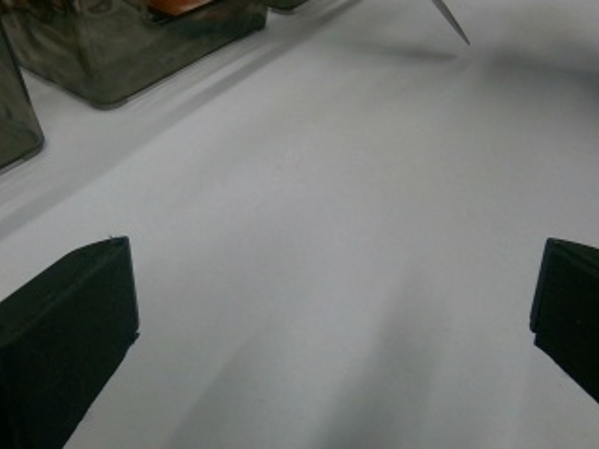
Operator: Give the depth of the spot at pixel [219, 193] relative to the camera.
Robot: roughly 18.0cm
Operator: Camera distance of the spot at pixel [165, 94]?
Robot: roughly 22.2cm
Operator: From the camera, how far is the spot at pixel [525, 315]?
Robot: roughly 15.9cm
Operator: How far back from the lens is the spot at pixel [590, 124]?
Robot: roughly 26.5cm
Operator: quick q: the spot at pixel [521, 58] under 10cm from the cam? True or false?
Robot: false
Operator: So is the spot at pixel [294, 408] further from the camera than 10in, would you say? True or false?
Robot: false
